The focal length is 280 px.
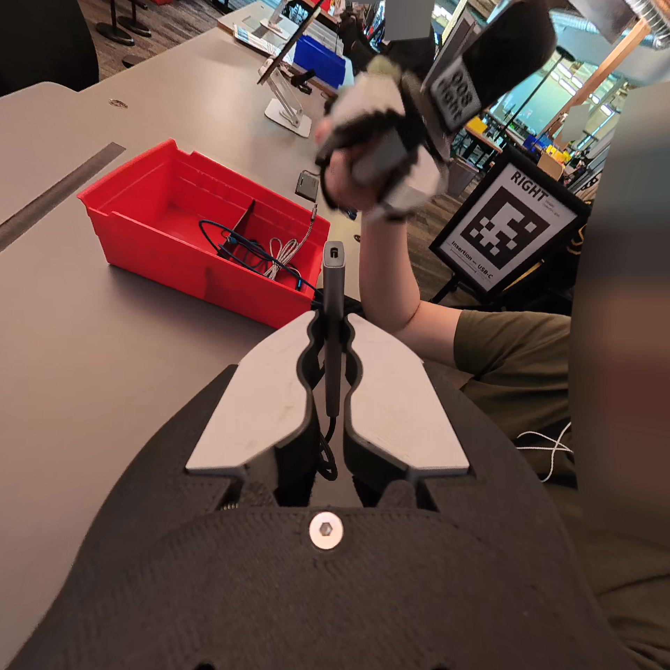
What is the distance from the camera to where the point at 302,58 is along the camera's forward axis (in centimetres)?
146.0

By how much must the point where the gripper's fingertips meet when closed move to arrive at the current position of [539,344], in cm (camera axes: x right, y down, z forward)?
(27.9, 2.2, 24.0)

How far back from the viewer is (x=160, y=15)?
291.5 cm

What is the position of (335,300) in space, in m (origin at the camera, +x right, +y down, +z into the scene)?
(0.000, -0.014, 0.117)

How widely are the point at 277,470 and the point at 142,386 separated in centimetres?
33.0

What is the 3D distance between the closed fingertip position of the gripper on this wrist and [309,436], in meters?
0.080

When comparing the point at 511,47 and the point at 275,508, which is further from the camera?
the point at 511,47

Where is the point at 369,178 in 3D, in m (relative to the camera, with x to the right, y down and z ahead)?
(0.030, -0.134, 0.241)

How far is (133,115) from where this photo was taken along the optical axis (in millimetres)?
657

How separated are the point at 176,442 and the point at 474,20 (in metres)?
2.045

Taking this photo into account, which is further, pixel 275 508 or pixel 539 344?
pixel 539 344

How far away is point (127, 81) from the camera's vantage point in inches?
28.75

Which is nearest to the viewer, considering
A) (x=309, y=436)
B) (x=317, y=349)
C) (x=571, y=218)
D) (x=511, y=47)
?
(x=309, y=436)

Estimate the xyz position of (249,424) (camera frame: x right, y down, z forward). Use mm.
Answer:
(-22, 24, 74)

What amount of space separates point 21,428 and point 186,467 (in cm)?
32.6

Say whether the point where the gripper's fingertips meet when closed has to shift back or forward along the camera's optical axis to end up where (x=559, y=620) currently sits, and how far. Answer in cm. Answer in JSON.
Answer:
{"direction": "back", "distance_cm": 10.3}

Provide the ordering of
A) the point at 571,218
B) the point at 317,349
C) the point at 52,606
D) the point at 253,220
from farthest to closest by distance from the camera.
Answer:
the point at 571,218 > the point at 253,220 > the point at 317,349 > the point at 52,606

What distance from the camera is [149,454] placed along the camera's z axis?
0.219 ft

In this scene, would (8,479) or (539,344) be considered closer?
(8,479)

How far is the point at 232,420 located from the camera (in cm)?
7.5

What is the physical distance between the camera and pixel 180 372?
1.151ft

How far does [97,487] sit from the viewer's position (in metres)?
0.260

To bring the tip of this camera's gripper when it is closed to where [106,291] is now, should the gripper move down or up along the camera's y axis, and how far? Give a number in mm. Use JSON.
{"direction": "up", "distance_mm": 47}

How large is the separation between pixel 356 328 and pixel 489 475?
6.6 centimetres

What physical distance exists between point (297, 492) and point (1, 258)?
1.463 feet

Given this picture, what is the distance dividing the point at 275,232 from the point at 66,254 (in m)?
0.304

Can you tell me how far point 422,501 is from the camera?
61 millimetres
